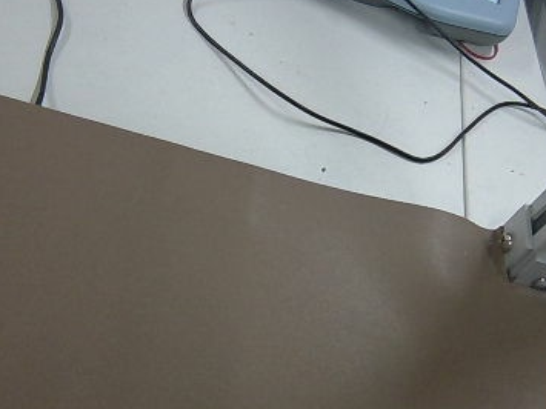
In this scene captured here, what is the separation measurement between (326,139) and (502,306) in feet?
0.703

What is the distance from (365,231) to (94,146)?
128mm

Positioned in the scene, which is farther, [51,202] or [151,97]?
[151,97]

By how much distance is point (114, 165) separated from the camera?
31.8 centimetres

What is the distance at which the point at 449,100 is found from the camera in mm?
566

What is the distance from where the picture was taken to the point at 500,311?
0.327m

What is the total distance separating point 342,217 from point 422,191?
18.7 centimetres

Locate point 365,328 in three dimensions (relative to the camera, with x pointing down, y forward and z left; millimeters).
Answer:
(53, 304, -40)

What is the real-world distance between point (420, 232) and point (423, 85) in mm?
259

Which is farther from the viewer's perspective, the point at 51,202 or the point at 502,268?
the point at 502,268

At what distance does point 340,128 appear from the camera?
51.7 cm

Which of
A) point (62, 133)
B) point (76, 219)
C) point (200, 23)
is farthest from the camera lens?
point (200, 23)

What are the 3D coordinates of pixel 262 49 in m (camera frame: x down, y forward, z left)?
(-0.116, 0.542, 0.008)

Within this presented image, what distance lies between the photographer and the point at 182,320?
28.4 centimetres

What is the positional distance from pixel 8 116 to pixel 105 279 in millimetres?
89

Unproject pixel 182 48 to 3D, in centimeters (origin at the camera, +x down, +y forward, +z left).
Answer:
(-11.2, 52.2, 6.5)

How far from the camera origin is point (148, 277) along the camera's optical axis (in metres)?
0.292

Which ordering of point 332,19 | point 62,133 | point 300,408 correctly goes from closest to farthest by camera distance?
point 300,408 → point 62,133 → point 332,19

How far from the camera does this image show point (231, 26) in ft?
1.798

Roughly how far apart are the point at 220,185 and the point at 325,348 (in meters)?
0.088

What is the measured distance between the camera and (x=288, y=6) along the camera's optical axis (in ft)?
1.897

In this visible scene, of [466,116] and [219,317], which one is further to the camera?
[466,116]

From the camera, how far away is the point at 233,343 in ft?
0.933
